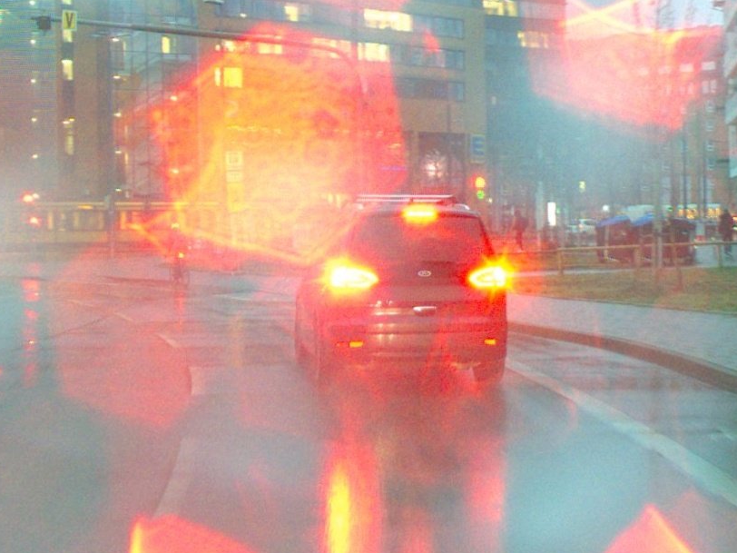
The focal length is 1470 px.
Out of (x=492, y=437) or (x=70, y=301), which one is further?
(x=70, y=301)

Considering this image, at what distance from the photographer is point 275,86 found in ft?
156

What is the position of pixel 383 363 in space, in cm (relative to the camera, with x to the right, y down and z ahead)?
(14, 75, 1332)

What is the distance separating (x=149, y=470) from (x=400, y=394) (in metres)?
4.00

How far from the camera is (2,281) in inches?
2701

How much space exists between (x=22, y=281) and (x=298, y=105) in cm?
2566

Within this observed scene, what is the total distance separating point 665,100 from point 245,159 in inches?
871

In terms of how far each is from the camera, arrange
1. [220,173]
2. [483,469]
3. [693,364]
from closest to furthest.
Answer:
[483,469]
[693,364]
[220,173]

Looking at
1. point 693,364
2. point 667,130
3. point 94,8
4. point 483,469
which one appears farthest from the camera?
point 94,8

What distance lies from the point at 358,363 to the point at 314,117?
34975 mm

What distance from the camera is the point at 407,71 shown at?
44.0ft

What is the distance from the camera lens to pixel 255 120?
47.7 m

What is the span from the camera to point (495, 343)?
43.7 feet

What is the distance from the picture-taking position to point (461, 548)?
13.2 m

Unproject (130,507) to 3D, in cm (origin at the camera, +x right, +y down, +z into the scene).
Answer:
(-133, 123, 849)

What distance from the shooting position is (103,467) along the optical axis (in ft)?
32.4

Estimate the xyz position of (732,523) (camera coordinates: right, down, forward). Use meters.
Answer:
(1.99, 1.29, 7.89)

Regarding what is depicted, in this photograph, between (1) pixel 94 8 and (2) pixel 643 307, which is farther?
(1) pixel 94 8

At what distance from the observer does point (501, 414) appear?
13.2 metres

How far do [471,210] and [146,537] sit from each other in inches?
251

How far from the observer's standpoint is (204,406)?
47666mm

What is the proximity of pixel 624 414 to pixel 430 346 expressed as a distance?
1.89 m

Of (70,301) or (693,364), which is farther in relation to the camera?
(70,301)
